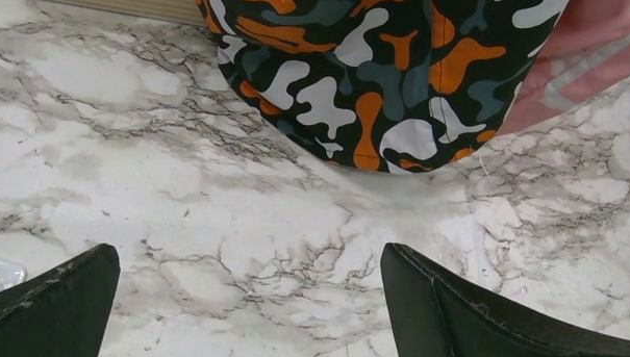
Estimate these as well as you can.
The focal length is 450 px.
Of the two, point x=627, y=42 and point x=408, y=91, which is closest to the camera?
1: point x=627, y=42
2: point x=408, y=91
1
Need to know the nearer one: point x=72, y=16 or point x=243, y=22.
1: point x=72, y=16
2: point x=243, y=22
2
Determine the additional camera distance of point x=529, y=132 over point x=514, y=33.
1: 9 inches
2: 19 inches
1
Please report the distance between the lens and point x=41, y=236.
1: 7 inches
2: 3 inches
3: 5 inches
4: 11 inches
4
